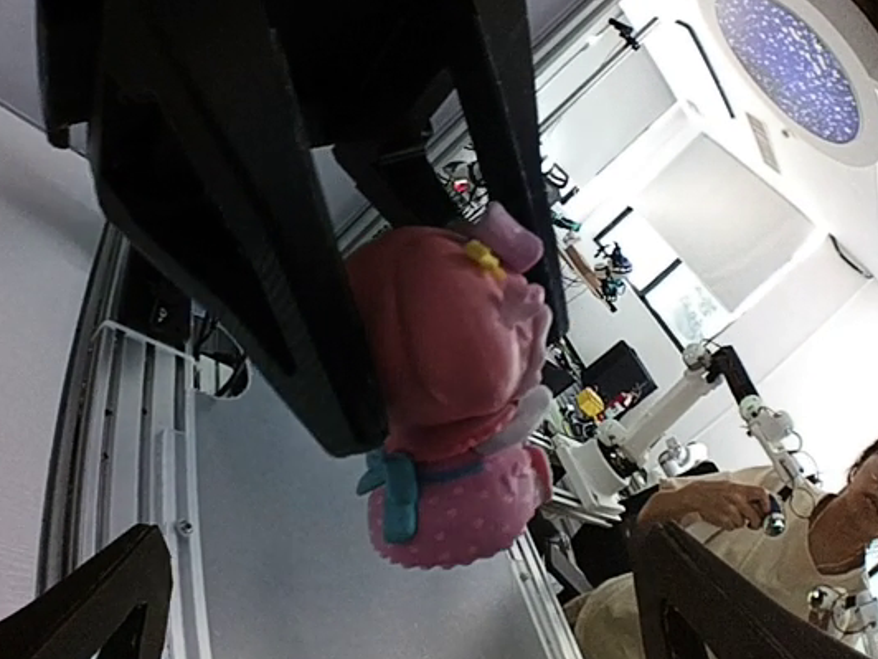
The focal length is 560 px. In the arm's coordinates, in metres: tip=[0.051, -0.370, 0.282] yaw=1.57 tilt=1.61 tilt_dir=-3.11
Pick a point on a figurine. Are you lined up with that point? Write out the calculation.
Figurine: pixel (446, 385)
Where the gripper would land if lowered vertically: (404, 566)
Error right in the picture ≈ -0.024 m, after correcting for the viewing angle (in raw pixels, the point is right of the landing spot)
Error up in the picture ≈ -0.001 m
Picture right, in the arm's axes = (cos(yaw), sin(yaw)) = (cos(1.57), sin(1.57)) = (0.001, 1.000)
Picture up, in the arm's axes = (-sin(yaw), cos(yaw)) = (-1.000, 0.001)
Move = error right · picture right + error up · picture up = -0.024 · (0.001, 1.000) + (-0.001) · (-1.000, 0.001) = (0.001, -0.024) m
Goal = tip + move = (0.051, -0.370) + (0.001, -0.024) = (0.052, -0.394) m
Distance to move = √(0.001² + (-0.024)²) = 0.024 m
Lined up (within 0.02 m)? 0.024 ≥ 0.02, so no
